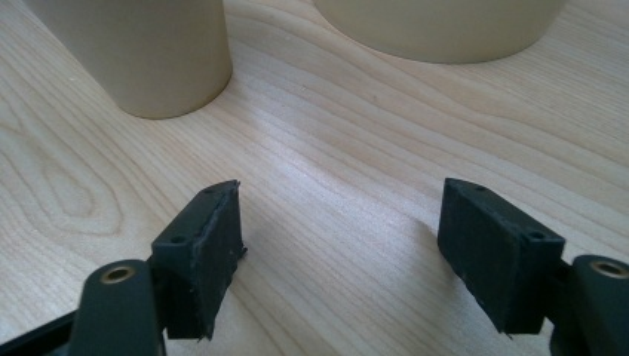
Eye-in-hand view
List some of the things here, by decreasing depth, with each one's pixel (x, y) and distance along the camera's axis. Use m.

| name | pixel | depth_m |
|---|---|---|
| beige cup | [451, 31] | 0.135 |
| beige cup | [155, 58] | 0.108 |

